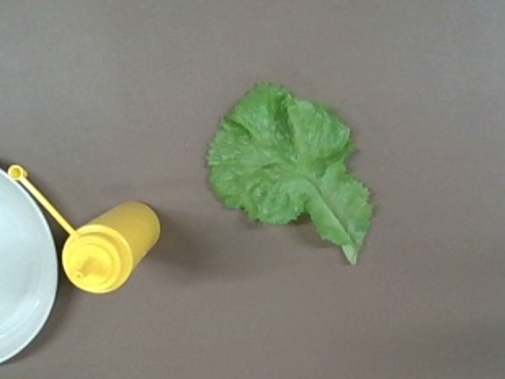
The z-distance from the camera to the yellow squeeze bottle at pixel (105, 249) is 41.0 cm.
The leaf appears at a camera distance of 53.7 cm.
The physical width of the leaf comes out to 14.1 cm.
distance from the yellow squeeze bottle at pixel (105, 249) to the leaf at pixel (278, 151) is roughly 19.2 cm
